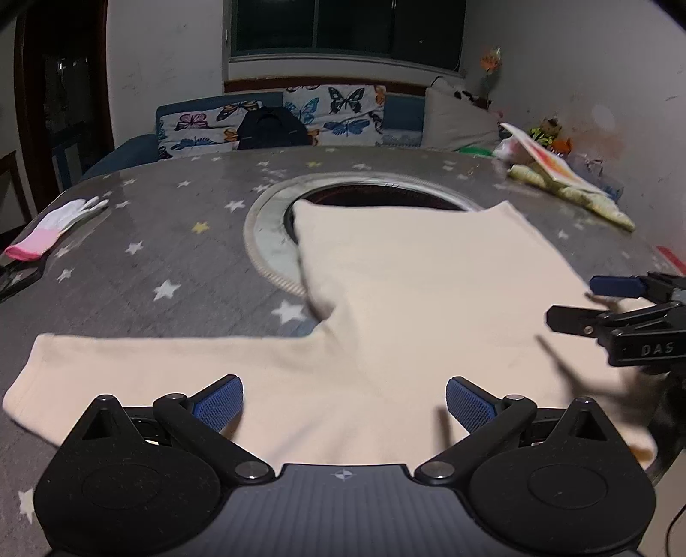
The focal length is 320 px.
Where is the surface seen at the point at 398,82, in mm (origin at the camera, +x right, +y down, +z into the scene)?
(418, -1735, 2065)

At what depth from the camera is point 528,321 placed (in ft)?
0.73

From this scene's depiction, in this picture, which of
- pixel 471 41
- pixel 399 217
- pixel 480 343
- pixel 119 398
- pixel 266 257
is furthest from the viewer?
pixel 471 41

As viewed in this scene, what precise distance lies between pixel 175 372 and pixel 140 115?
84.92 inches

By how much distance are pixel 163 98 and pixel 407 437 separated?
220.9 cm

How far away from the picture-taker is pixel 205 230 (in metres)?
0.30

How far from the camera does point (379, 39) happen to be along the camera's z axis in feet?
6.79

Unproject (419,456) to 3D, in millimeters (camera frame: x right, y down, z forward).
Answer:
(36, 76, 140)

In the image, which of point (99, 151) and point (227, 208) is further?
point (99, 151)

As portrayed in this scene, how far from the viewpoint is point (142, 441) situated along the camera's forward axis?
0.06 m

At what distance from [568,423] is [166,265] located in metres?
0.30

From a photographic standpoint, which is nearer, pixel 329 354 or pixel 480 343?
pixel 329 354

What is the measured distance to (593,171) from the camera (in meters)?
1.19

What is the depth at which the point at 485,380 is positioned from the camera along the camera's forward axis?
179 millimetres

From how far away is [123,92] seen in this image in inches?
51.74

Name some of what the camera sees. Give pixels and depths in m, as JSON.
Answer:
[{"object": "cream long-sleeved shirt", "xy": [406, 277], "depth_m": 0.257}, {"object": "white card", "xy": [558, 171], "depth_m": 0.555}, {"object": "butterfly-print sofa", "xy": [301, 111], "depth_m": 1.580}, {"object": "grey star-patterned table", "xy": [172, 239], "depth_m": 0.291}]

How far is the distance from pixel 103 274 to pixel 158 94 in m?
1.97

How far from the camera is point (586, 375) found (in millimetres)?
180
